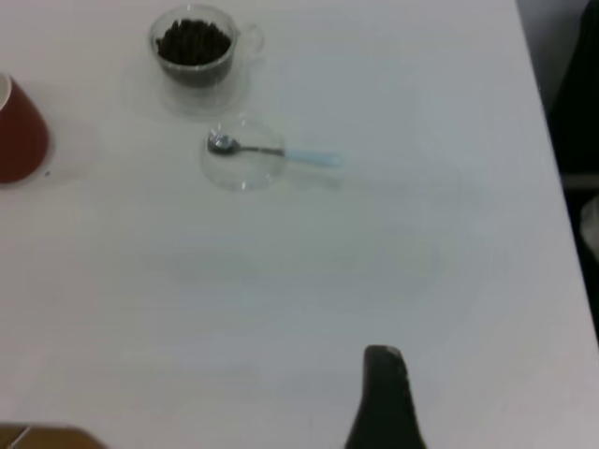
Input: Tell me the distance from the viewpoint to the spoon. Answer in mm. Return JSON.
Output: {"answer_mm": 579}
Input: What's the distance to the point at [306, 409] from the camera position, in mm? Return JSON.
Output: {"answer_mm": 468}
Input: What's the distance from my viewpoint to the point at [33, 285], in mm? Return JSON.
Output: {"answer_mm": 510}
